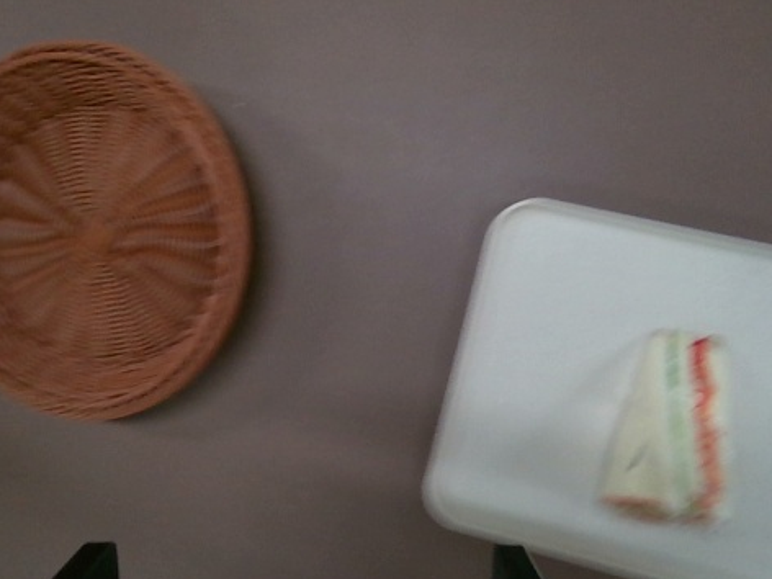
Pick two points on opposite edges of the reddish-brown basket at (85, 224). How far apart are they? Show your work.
Physical span ≈ 28.8 cm
Edge pixels: (39, 47), (131, 413)
Apparent span = √((131 − 39)² + (413 − 47)²) = 377 px
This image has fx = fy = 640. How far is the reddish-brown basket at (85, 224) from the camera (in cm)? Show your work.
Depth = focal length × physical span ÷ apparent span = 640 × 28.8 ÷ 377 = 48.9 cm
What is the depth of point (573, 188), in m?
0.474
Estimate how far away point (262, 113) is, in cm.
50.9
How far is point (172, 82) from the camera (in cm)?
46.0
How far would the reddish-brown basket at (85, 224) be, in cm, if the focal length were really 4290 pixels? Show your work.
Depth = focal length × physical span ÷ apparent span = 4290 × 28.8 ÷ 377 = 327.7 cm
